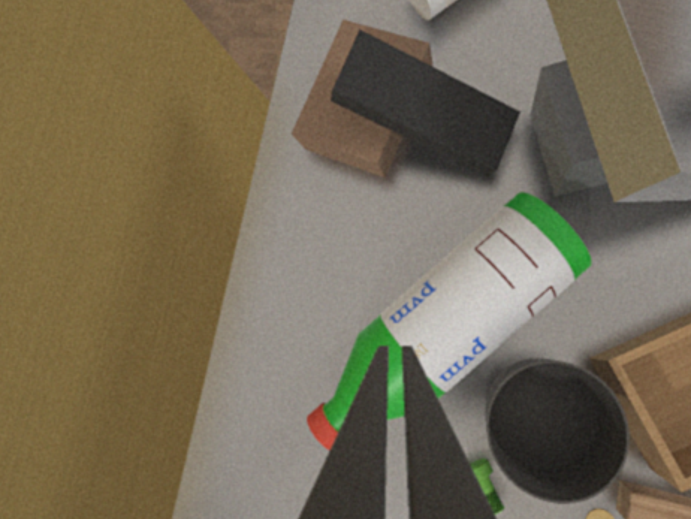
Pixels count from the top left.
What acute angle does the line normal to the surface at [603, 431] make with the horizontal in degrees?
2
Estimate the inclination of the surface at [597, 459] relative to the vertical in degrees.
0
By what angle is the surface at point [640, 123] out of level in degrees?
51
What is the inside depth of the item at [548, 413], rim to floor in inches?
2.5
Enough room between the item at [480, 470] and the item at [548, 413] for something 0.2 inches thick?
yes
